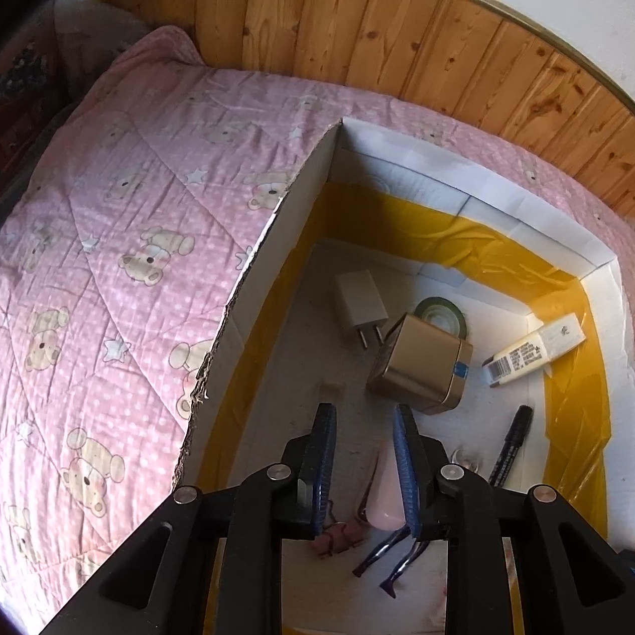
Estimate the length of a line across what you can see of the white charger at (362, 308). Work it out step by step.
True size ~ 3.3 cm
Edges: (339, 317), (382, 301)
Size in the image = sqrt((382 - 339)**2 + (317 - 301)**2) = 46 px
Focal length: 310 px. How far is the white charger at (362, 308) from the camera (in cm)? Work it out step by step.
Depth = focal length * true size / size in the image = 310 * 3.3 / 46 = 22.2 cm
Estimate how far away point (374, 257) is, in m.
0.25
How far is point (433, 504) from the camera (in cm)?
7.0
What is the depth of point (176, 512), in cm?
5.7
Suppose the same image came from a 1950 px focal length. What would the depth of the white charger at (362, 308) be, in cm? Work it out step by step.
Depth = focal length * true size / size in the image = 1950 * 3.3 / 46 = 139.9 cm
